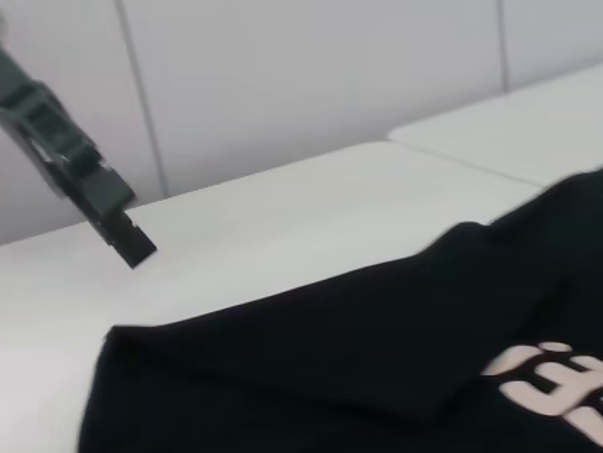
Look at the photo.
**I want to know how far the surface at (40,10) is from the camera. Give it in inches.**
31.1 in

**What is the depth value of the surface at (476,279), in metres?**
0.551 m

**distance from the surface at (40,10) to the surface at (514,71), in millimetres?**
511 mm

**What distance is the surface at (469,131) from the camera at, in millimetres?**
876 mm

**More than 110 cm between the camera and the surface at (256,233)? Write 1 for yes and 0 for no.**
0

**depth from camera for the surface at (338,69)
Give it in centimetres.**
91.0 cm

